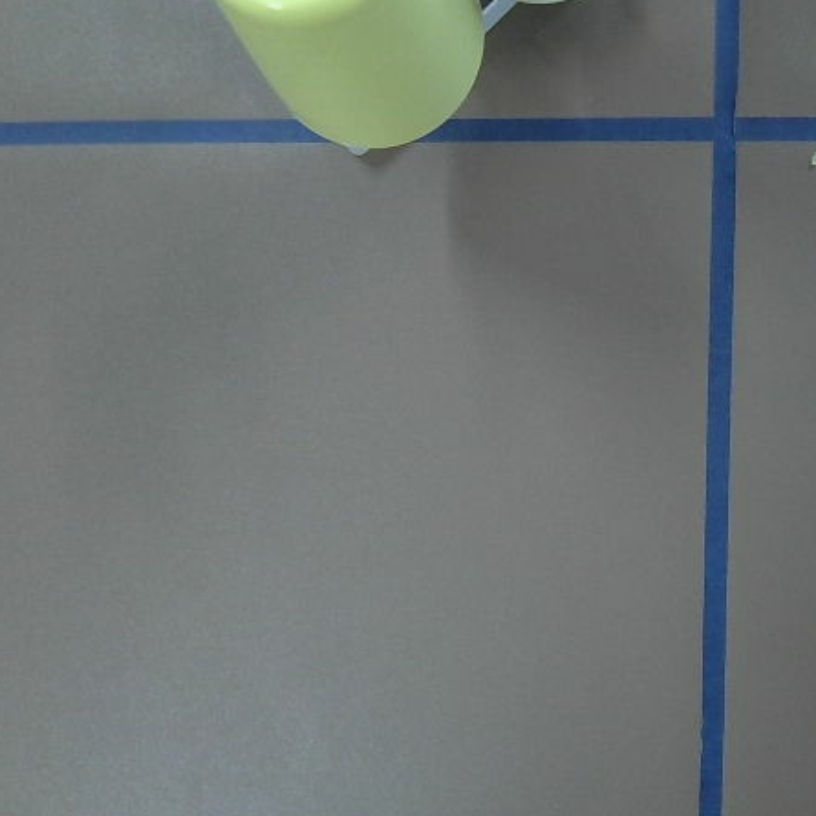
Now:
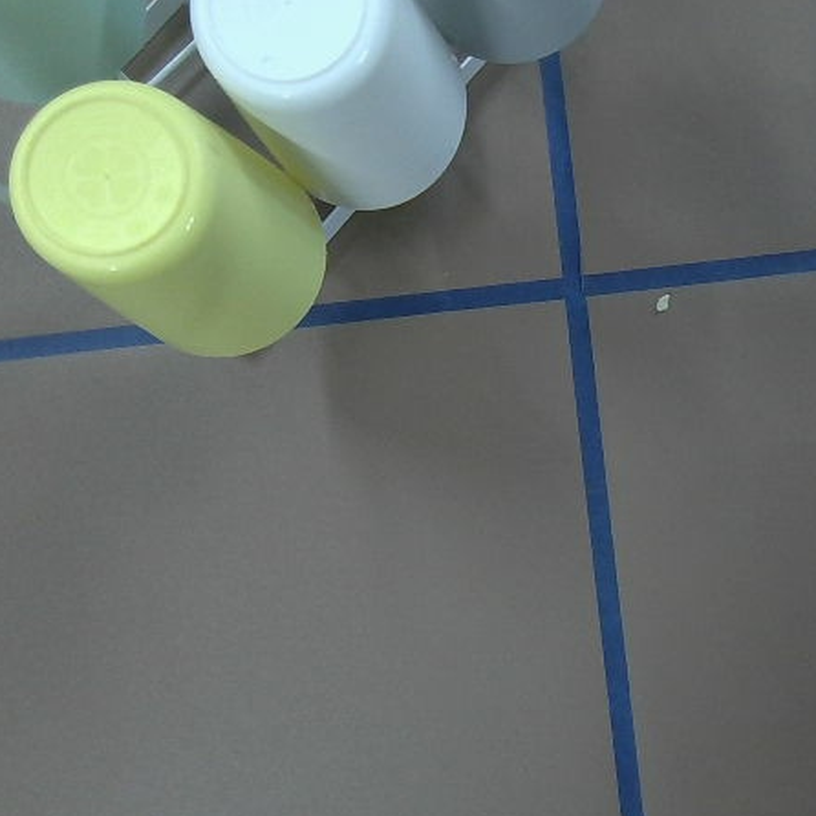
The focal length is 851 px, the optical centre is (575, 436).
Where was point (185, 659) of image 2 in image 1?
[283, 470]
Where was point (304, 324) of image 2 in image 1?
[437, 136]
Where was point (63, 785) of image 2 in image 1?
[152, 579]
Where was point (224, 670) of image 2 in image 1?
[320, 486]
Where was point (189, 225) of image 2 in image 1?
out of view
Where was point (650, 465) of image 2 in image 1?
[781, 331]
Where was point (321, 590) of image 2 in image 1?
[425, 418]
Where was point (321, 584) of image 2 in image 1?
[425, 412]
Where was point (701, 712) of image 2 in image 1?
[798, 590]
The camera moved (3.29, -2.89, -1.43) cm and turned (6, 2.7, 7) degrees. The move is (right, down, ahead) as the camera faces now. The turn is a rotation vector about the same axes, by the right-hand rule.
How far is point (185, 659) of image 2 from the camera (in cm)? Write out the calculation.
Match in image 1: (283, 470)
Lens distortion: small
Without the rotation = (283, 470) rotated by (-6, -2.7, -7) degrees = (246, 600)
Parallax in x = 246 − 185 = 61 px
Pixels from centre = 246 − 575 = -329 px
Depth = (focal length × move right − pixels from centre × move ahead) ÷ parallax = (851 × 3.29 − (-329) × (-1.43)) ÷ 61 = (2799.79 − 470.47) ÷ 61 = 2329.32 ÷ 61 = 38.2 cm
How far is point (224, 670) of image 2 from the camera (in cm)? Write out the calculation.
Match in image 1: (320, 486)
Lens distortion: small
Without the rotation = (320, 486) rotated by (-6, -2.7, -7) degrees = (286, 612)
Parallax in x = 286 − 224 = 62 px
Pixels from centre = 286 − 575 = -289 px
Depth = (focal length × move right − pixels from centre × move ahead) ÷ parallax = (851 × 3.29 − (-289) × (-1.43)) ÷ 62 = (2799.79 − 413.27) ÷ 62 = 2386.52 ÷ 62 = 38.5 cm
